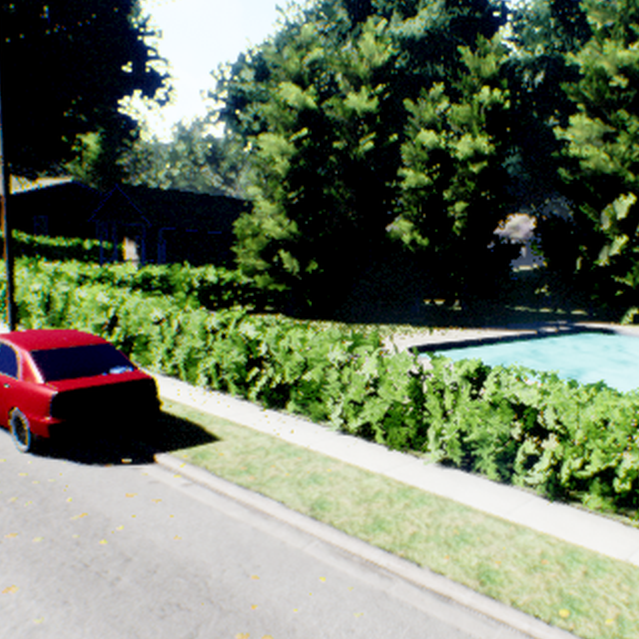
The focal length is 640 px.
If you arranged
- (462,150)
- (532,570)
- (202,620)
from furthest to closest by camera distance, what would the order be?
(462,150) > (532,570) > (202,620)

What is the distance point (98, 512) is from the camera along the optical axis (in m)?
8.56

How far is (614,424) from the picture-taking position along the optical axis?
28.7 ft

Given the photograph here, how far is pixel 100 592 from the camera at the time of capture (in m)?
6.63

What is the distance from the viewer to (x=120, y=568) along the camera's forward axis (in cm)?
712

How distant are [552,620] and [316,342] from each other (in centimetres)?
747

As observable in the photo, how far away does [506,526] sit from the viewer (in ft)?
26.2

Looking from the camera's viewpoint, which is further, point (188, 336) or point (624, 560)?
point (188, 336)

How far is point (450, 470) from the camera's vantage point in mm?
10122

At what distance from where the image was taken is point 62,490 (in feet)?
30.4

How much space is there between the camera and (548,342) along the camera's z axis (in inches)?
1257

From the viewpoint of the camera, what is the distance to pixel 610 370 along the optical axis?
1303 inches

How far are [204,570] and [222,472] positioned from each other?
109 inches

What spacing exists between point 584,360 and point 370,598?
32.4m

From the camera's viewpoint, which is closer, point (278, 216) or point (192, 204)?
point (278, 216)

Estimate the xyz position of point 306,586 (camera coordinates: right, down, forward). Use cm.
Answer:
(-12, 287, 672)

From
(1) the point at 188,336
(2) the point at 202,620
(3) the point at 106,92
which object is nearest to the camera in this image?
(2) the point at 202,620

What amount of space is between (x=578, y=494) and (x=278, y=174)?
23.1m

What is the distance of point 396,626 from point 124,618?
2550 mm

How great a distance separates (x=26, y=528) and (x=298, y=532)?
3138 millimetres

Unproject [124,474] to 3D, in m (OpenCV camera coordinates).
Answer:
(-2.79, 2.34, 9.94)

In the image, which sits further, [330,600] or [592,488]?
[592,488]

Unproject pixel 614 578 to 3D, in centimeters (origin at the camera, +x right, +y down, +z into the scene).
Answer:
(336, 297, 661)
